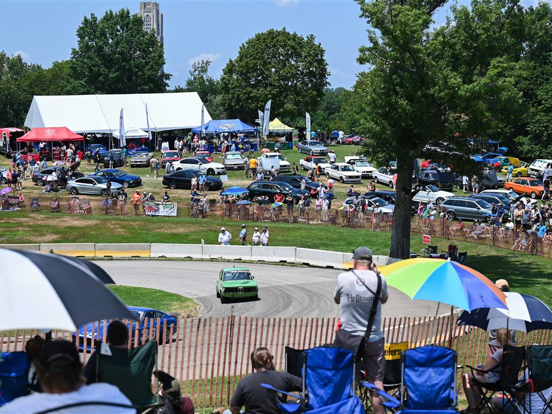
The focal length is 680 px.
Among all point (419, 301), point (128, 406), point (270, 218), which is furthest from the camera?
point (270, 218)

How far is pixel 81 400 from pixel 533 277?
25.5 metres

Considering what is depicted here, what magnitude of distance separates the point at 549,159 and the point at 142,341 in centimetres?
6494

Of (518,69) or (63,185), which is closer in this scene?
(518,69)

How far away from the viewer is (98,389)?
16.1 feet

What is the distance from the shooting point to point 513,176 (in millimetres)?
57906

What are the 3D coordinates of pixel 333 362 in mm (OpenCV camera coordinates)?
(672, 1812, 7926)

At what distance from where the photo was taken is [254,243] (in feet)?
116

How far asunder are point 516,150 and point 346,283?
233 feet

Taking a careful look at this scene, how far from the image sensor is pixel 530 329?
437 inches

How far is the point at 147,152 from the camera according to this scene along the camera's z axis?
60.8 meters

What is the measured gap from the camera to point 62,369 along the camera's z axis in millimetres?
4922

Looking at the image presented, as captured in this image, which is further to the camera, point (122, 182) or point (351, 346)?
point (122, 182)

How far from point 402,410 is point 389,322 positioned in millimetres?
3711

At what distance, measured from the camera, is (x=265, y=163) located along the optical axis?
2146 inches

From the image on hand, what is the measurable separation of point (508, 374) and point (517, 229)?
29835 mm

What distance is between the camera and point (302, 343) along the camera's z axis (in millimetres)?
12242

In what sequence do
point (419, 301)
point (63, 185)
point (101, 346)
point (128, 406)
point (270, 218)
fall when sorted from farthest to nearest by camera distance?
point (63, 185)
point (270, 218)
point (419, 301)
point (101, 346)
point (128, 406)

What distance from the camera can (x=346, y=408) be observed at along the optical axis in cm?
748

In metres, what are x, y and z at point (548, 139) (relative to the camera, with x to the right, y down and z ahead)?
(27.75, -6.85, 69.56)

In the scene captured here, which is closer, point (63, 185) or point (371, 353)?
point (371, 353)

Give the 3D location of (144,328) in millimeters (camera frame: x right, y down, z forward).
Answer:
(-2094, 1937, 10859)

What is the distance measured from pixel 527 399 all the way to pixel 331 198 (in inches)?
1387
